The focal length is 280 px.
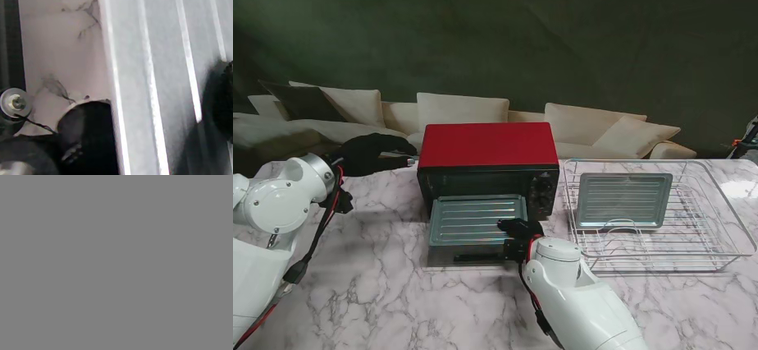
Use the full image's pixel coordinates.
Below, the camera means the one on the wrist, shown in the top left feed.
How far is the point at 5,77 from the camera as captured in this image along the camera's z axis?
0.11 metres

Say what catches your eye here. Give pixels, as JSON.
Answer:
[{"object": "tray", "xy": [174, 48]}]

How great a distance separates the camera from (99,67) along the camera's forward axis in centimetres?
17.3

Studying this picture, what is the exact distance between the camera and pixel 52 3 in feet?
0.54

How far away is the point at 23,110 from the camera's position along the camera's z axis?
0.11 metres

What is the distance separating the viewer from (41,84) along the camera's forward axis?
0.15m

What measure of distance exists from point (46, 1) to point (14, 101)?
2.98 inches

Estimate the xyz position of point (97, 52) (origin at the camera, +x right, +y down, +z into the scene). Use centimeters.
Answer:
(-1.0, -2.0, 17.5)

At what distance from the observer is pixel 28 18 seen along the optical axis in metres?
0.15

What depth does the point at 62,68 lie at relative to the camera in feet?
0.52

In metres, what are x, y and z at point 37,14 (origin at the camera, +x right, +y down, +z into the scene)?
(-0.038, -0.036, 0.158)

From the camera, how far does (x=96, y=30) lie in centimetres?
17.9
